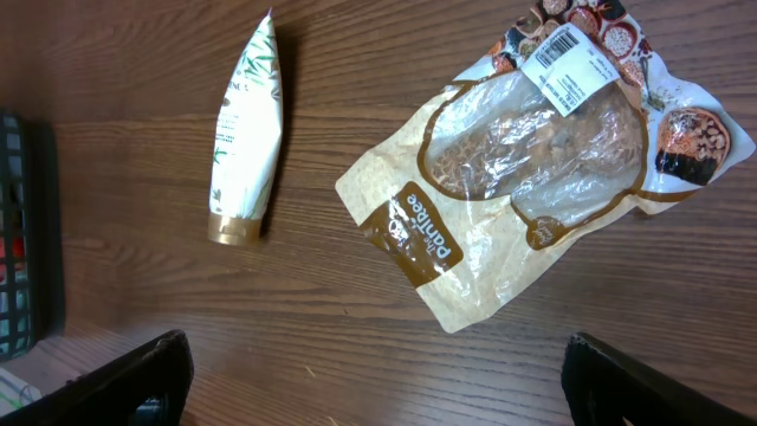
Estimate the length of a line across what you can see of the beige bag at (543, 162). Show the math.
Real span ≈ 20.9 cm
Endpoints: (408, 276), (663, 63)
Span in pixels = sqrt((663 - 408)^2 + (276 - 63)^2) = 332 px
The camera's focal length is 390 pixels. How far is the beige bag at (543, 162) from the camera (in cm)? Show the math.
Distance = focal length * real span / span in pixels = 390 * 20.9 / 332 = 24.6 cm
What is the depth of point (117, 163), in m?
0.50
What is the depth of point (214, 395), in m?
0.43
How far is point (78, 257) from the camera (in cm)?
55.0
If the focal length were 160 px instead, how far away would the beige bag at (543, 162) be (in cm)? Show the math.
Distance = focal length * real span / span in pixels = 160 * 20.9 / 332 = 10.1 cm
